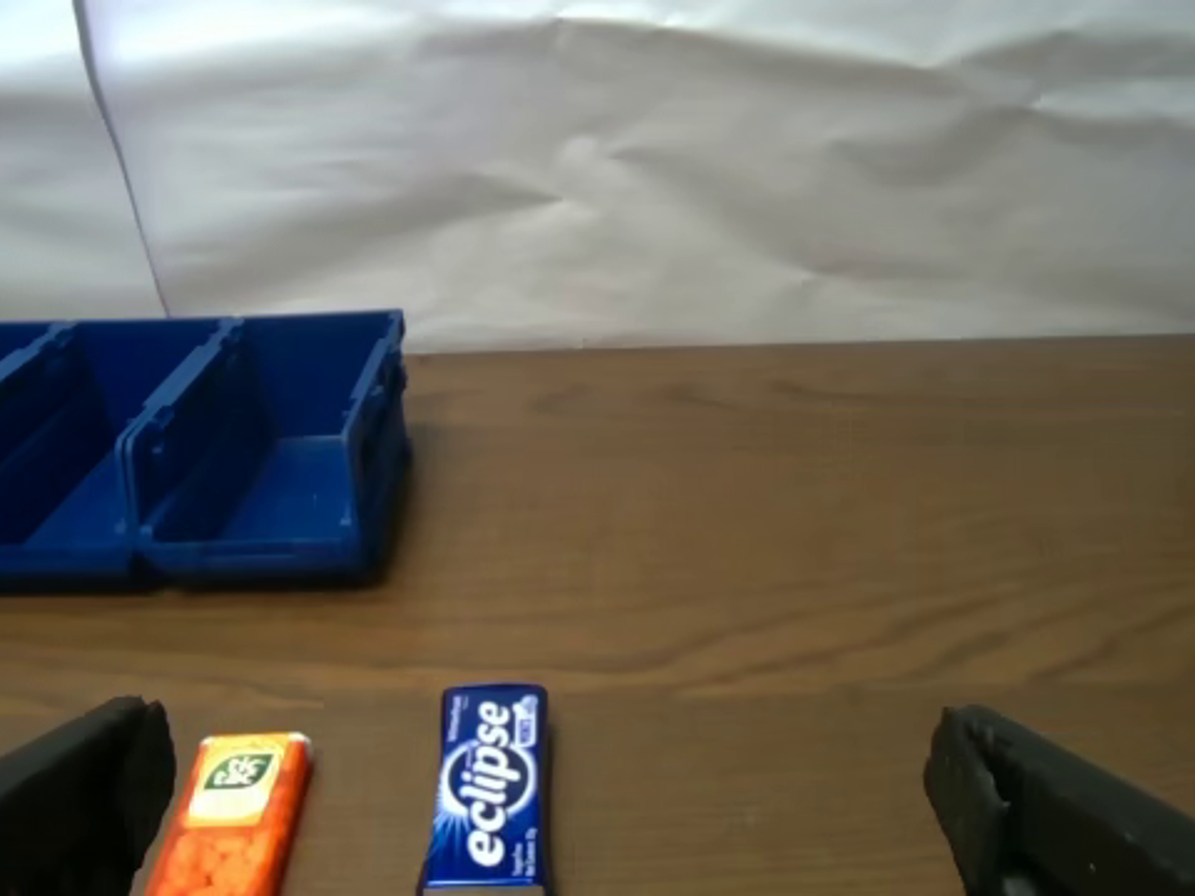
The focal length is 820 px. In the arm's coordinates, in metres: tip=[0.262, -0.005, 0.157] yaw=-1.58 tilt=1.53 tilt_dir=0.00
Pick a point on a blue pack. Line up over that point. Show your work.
Blue pack: pixel (489, 837)
Spot straight below the gripper: below the image
Offset right in the image ≈ -0.028 m
Offset up in the image ≈ 0.082 m
Image right, in the arm's axes = (cos(yaw), sin(yaw)) = (cos(-1.58), sin(-1.58)) = (-0.009, -1.000)
Image up, in the arm's axes = (-sin(yaw), cos(yaw)) = (1.000, -0.009)
Move = offset right × image right + offset up × image up = -0.028 × (-0.009, -1.000) + 0.082 × (1.000, -0.009) = (0.082, 0.027) m
Target = tip + move = (0.262, -0.005) + (0.082, 0.027) = (0.344, 0.022) m
Distance to move = √(0.082² + 0.027²) = 0.086 m
Lined up before moving (within 0.02 m)? 0.086 ≥ 0.02, so no
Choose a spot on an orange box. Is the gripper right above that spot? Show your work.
Orange box: pixel (232, 825)
Spot straight below the gripper: below the image
Offset right in the image ≈ -0.111 m
Offset up in the image ≈ 0.089 m
Image right, in the arm's axes = (cos(yaw), sin(yaw)) = (cos(-1.58), sin(-1.58)) = (-0.009, -1.000)
Image up, in the arm's axes = (-sin(yaw), cos(yaw)) = (1.000, -0.009)
Move = offset right × image right + offset up × image up = -0.111 × (-0.009, -1.000) + 0.089 × (1.000, -0.009) = (0.090, 0.110) m
Target = tip + move = (0.262, -0.005) + (0.090, 0.110) = (0.352, 0.105) m
Distance to move = √(0.090² + 0.110²) = 0.142 m
Lined up (within 0.02 m)? 0.142 ≥ 0.02, so no
